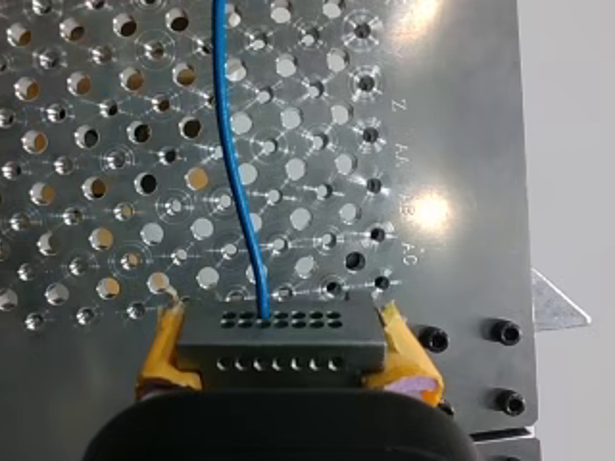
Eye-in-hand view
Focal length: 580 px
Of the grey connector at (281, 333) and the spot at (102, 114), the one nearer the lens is the grey connector at (281, 333).
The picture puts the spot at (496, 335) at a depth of 0.242 meters.
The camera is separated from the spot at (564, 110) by 0.258 meters.
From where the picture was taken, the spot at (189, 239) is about 0.228 meters away.
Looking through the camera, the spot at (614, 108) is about 0.260 meters away.
